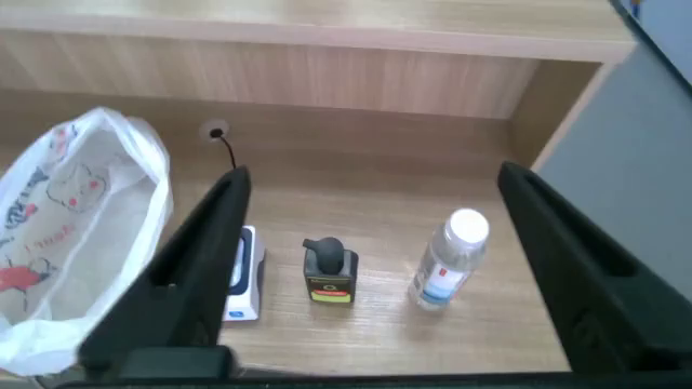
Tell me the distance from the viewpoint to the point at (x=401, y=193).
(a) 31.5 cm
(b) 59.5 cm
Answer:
(b)
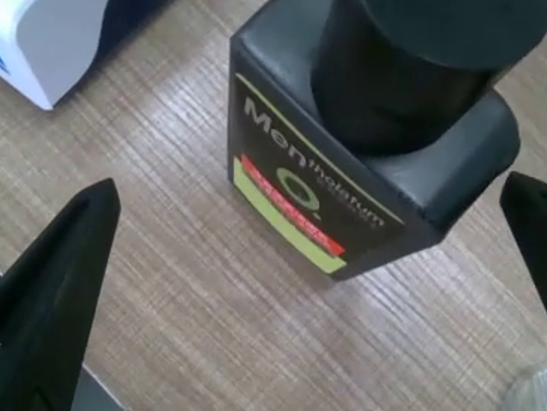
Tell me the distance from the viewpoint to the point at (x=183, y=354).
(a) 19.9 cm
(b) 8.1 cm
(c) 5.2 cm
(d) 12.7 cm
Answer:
(a)
